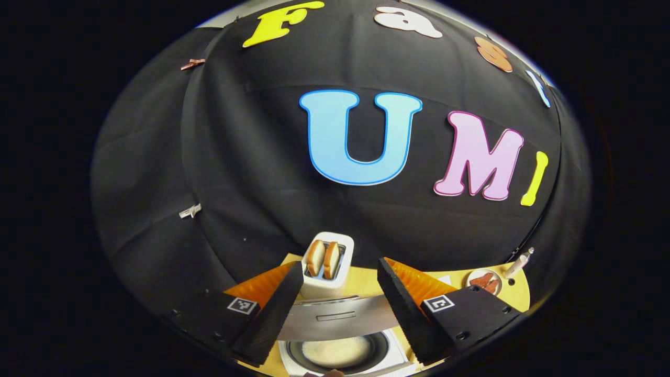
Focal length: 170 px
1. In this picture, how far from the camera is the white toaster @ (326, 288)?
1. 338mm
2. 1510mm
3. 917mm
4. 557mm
1. 338mm
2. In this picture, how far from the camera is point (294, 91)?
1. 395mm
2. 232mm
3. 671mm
1. 395mm
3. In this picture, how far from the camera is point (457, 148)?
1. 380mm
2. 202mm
1. 380mm
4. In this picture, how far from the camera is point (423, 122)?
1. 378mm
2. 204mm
1. 378mm
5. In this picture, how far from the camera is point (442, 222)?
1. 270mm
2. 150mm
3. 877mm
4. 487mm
4. 487mm
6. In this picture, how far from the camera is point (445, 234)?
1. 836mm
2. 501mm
2. 501mm
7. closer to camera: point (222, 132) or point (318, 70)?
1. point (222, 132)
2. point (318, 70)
2. point (318, 70)
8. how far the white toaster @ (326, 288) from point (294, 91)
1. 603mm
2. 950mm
1. 603mm
